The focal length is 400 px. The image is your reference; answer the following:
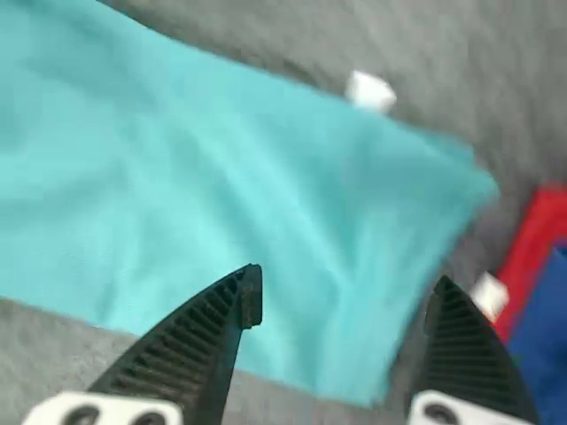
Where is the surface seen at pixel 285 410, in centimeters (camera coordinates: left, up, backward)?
(0.4, -11.5, -23.4)

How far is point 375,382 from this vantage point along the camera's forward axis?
225 millimetres

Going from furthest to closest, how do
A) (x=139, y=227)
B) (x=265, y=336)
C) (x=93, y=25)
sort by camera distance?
(x=265, y=336)
(x=139, y=227)
(x=93, y=25)

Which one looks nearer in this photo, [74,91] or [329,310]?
[74,91]

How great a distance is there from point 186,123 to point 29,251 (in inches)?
3.98

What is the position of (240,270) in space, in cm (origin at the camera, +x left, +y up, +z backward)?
(1.6, -1.8, -12.8)

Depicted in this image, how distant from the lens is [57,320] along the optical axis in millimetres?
210

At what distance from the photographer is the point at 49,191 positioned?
0.187 meters

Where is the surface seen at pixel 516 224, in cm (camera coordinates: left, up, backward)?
(-11.2, -0.6, -20.1)

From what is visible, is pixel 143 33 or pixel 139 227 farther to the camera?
pixel 139 227

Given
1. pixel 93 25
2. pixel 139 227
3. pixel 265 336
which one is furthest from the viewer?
pixel 265 336

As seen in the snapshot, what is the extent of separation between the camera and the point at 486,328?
98 millimetres

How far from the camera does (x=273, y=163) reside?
187 millimetres

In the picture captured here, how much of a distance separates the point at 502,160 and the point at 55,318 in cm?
23.8

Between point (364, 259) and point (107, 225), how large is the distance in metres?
0.127

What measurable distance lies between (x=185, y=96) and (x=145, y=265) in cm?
8.5

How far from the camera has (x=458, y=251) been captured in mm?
205

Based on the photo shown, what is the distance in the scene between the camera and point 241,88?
0.175 m

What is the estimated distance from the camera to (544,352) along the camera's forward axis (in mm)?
153

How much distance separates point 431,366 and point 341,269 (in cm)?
11.6

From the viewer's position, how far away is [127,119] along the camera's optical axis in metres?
0.178

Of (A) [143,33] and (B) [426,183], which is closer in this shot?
(A) [143,33]

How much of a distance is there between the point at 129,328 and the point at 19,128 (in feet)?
0.351
